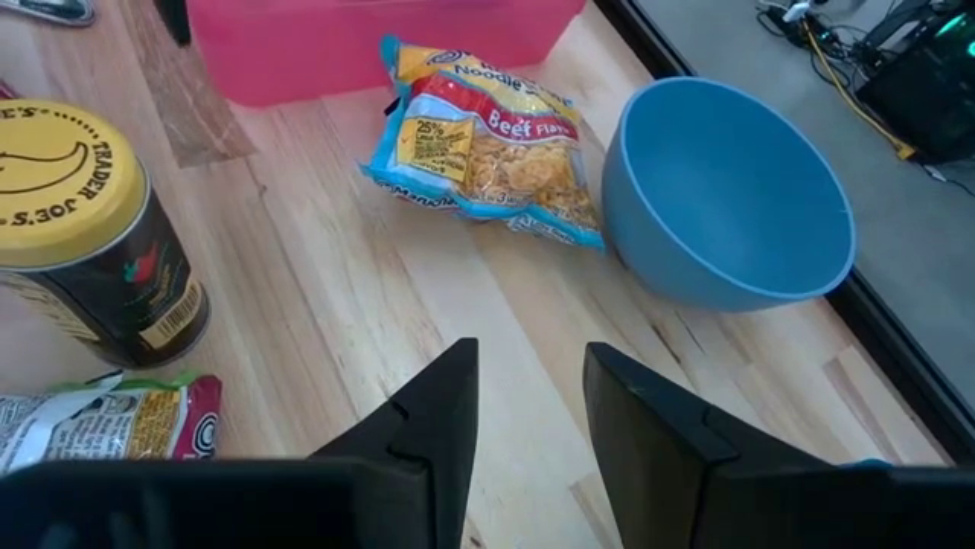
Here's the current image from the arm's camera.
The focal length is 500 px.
If the yellow lid at (72,180) rolls and bumps the packet at (479,157), does the packet at (479,157) get pushed left or right as the camera sees it?
Answer:
right
If the image is turned a quarter turn clockwise, does the yellow lid at (72,180) end up higher or lower than the packet at (479,157)?
Answer:
higher
Suppose a person claims the packet at (479,157) is farther from the lens than the yellow lid at (72,180). Is that person wrong or right?
Answer:
right
To centre the blue bowl at (728,220) in the frame, would a right or left pan of the camera help?
Answer:
right
